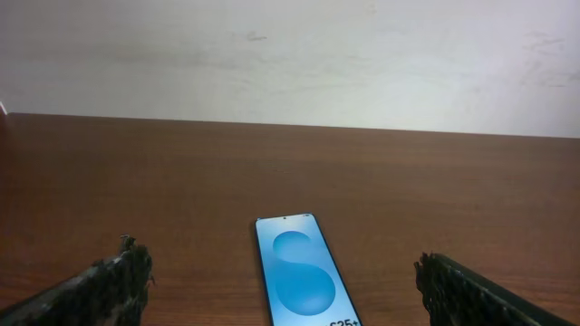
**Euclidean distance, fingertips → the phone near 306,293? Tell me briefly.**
Looks like 19.7 centimeters.

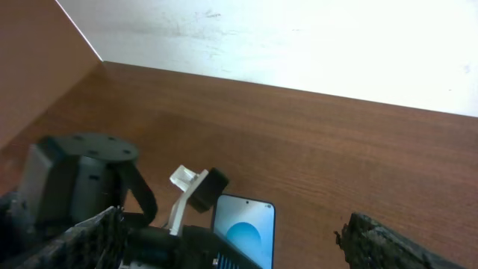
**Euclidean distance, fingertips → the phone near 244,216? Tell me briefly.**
Looks like 21.8 centimeters.

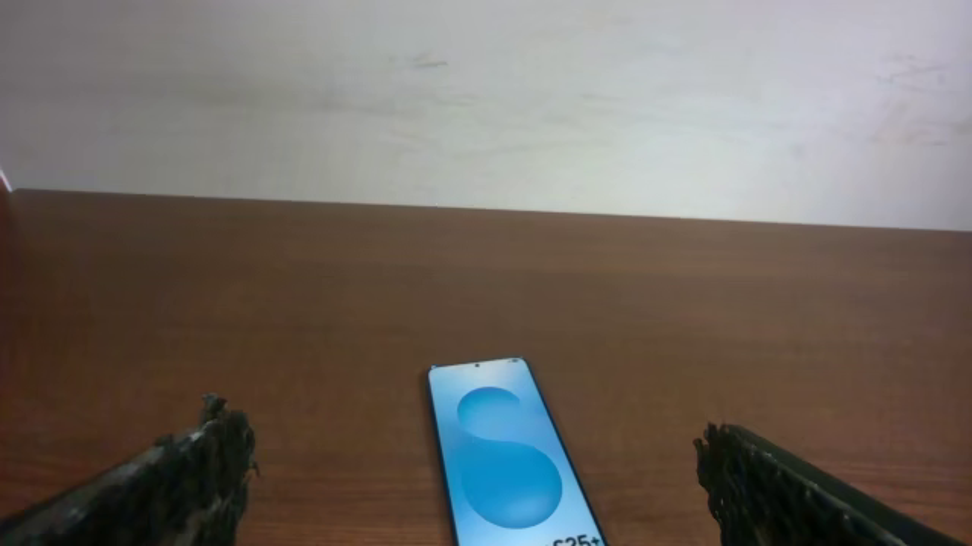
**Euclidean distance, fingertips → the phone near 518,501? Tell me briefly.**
Looks like 19.4 centimeters.

